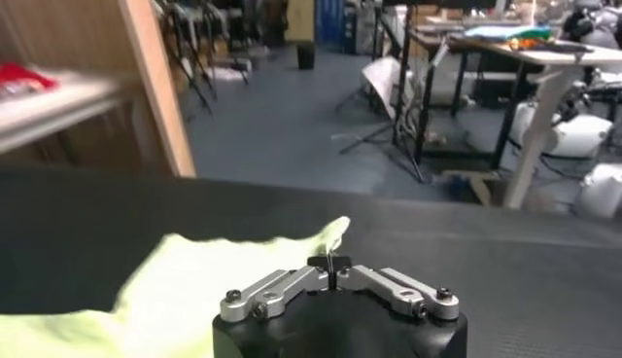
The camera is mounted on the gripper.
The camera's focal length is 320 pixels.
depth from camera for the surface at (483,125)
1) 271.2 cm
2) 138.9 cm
1
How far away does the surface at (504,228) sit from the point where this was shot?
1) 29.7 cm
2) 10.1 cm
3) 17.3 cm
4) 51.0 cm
1
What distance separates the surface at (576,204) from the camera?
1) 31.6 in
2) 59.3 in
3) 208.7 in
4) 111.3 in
2
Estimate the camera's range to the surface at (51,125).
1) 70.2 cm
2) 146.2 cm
1
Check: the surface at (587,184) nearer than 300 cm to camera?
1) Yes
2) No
1
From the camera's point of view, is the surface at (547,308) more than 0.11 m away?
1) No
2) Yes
2
